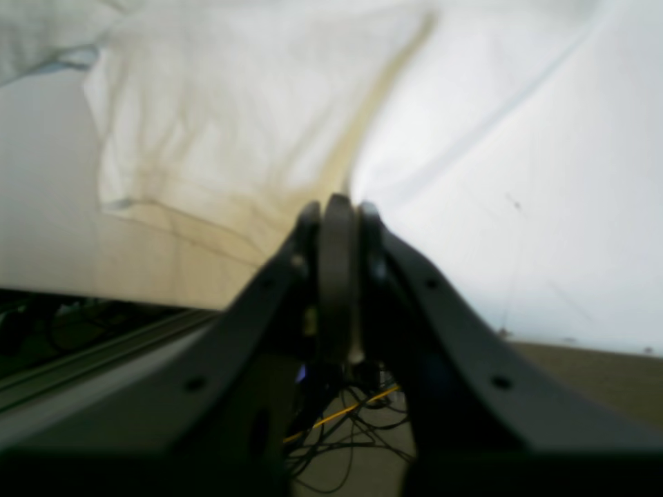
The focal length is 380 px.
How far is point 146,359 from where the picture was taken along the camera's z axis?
0.834ft

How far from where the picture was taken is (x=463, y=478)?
39 millimetres

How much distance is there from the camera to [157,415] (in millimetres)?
54

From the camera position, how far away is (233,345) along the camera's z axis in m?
0.068

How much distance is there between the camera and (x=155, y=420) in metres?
0.053

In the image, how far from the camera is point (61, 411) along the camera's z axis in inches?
8.40
